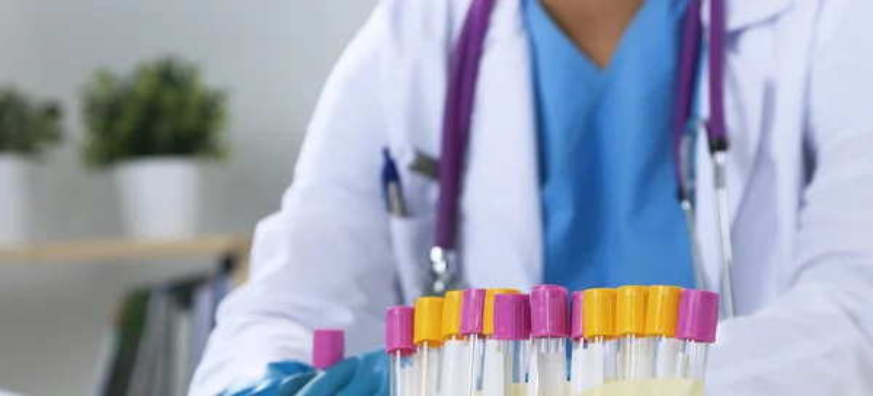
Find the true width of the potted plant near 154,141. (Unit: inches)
7.2 inches.
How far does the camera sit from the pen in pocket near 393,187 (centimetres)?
150.0 centimetres.
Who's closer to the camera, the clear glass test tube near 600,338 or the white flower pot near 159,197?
The clear glass test tube.
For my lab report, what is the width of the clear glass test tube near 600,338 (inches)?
0.7 inches.
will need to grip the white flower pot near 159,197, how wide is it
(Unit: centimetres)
12.9 centimetres.
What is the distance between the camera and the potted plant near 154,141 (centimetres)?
242.6 centimetres.
